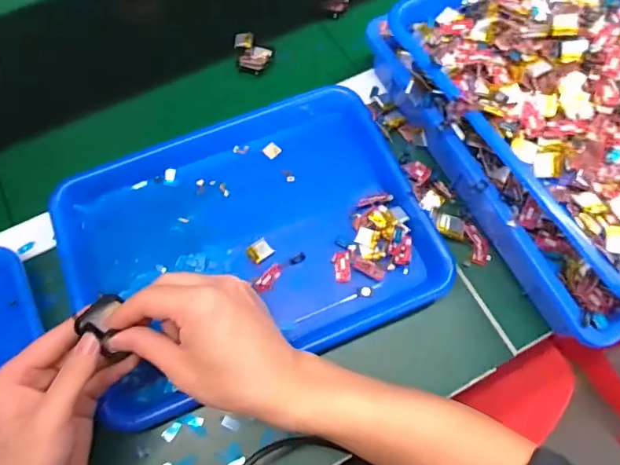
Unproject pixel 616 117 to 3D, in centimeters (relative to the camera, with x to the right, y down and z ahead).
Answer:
(24.9, -9.4, 37.7)

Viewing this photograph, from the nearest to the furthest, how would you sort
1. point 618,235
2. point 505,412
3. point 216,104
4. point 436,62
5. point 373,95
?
point 618,235, point 436,62, point 373,95, point 216,104, point 505,412

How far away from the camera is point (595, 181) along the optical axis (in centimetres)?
36.9

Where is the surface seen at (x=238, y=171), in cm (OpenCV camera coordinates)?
(-7.5, -6.3, 47.4)

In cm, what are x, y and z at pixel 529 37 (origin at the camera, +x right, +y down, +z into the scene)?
(19.5, -17.4, 41.2)

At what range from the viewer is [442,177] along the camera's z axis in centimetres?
46.9

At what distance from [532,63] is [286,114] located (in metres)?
0.233

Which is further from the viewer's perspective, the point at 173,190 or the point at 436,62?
the point at 173,190

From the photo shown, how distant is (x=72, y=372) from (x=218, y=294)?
0.370 feet

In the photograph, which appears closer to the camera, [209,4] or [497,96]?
[497,96]

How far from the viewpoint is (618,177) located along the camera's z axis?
14.39 inches

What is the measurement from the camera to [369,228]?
445 millimetres

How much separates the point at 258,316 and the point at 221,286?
0.105 ft

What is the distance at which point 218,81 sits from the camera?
0.557m

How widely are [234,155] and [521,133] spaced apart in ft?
0.890

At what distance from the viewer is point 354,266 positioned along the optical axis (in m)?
0.432

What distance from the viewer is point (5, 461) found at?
0.278 m

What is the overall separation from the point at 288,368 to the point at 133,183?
0.271 m

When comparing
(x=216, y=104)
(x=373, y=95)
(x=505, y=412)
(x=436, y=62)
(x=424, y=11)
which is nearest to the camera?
(x=436, y=62)

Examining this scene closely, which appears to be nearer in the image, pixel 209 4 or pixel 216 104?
pixel 216 104

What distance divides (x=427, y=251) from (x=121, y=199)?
305mm

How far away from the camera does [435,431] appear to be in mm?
317

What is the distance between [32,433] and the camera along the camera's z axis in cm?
28.0
